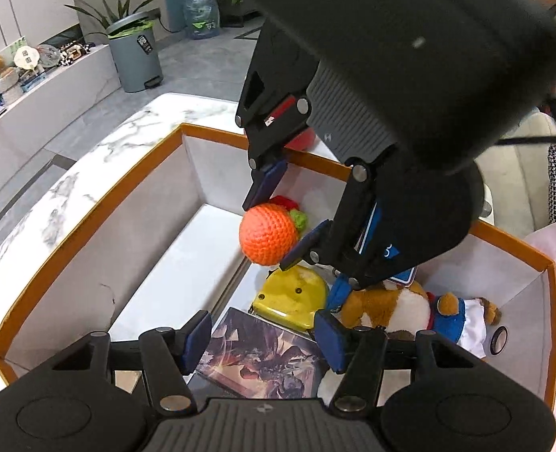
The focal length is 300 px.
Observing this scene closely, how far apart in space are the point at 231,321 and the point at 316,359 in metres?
0.07

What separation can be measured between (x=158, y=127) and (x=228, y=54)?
5.456 ft

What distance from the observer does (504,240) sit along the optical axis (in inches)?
6.05

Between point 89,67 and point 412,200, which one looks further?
point 89,67

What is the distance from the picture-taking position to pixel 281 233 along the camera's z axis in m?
0.19

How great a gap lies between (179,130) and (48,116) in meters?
1.55

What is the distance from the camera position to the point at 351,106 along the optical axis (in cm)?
9.6

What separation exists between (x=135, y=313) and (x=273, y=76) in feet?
0.71

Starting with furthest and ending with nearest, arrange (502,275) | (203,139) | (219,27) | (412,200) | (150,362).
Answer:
1. (219,27)
2. (203,139)
3. (502,275)
4. (412,200)
5. (150,362)

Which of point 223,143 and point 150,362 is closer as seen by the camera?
point 150,362

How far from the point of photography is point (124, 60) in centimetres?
131.7

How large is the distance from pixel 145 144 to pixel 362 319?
0.38 m

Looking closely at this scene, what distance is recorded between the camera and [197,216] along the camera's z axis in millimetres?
294

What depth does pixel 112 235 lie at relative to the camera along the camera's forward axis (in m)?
0.21

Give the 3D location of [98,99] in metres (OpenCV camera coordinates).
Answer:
(-1.049, -0.773, 1.425)

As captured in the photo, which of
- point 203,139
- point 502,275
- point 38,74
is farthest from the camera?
point 38,74

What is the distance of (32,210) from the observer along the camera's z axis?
325 mm

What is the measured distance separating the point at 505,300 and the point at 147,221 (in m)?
0.31

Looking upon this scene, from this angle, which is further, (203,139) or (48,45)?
(48,45)

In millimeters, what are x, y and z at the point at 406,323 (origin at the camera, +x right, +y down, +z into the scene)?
(81, 59, 168)

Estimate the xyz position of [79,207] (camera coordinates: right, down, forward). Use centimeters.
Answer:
(-25.4, -2.8, 32.3)

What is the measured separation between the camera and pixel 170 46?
197.6 centimetres

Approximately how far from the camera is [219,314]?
9.16 inches
